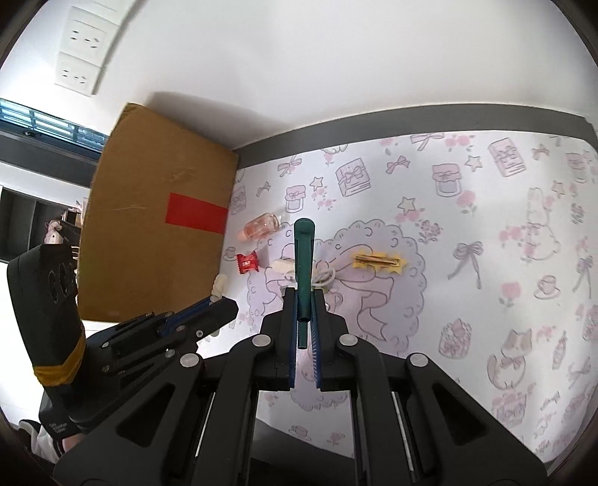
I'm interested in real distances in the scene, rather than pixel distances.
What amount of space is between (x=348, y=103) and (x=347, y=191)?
0.375 ft

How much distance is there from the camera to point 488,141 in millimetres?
169

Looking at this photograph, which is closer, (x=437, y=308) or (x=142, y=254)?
(x=437, y=308)

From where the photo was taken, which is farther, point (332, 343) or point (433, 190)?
point (433, 190)

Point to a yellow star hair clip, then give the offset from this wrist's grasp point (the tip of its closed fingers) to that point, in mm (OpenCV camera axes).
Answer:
(379, 261), offset (76, -12, 89)

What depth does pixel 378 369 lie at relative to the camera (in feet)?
0.204

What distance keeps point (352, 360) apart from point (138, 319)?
0.553 ft

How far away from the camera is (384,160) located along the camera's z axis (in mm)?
235

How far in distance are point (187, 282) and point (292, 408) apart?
22.4cm

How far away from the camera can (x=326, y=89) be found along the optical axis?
227mm

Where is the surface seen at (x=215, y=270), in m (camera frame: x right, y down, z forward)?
(-0.134, 0.053, 0.340)

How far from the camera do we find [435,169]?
20.2 cm

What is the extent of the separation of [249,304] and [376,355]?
0.258 metres

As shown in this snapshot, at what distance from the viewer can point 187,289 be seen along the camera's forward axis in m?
0.297

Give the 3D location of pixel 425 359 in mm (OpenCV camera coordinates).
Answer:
(42, 42, 62)

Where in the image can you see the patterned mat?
(486, 261)

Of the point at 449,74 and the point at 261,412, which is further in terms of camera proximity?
the point at 261,412

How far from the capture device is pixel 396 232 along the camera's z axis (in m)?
0.216

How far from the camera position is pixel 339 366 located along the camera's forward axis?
7.0 centimetres
